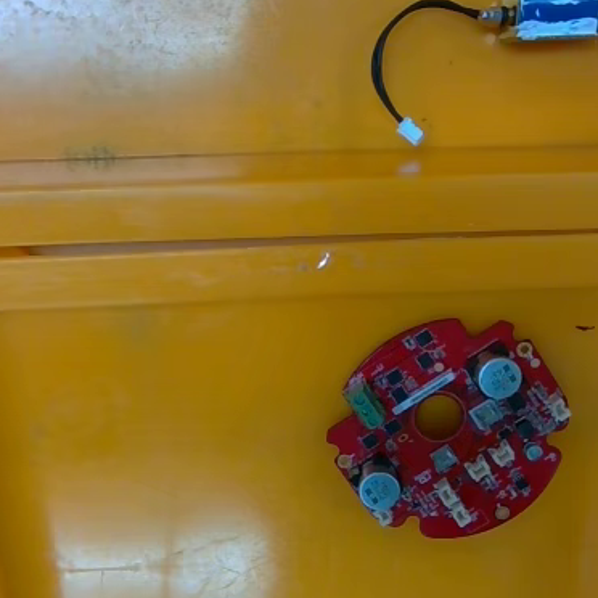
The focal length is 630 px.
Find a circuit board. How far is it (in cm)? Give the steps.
Pixel: (500, 454)
Endpoints: (355, 492), (545, 366)
Apparent size = √((545 - 355)² + (492 - 366)²) = 228 px
Real size ≈ 8.9 cm
Depth = focal length · real size / apparent size = 630 · 8.9 / 228 = 24.6 cm
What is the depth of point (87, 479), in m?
0.27
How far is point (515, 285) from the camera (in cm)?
17.7
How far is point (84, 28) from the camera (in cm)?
21.0
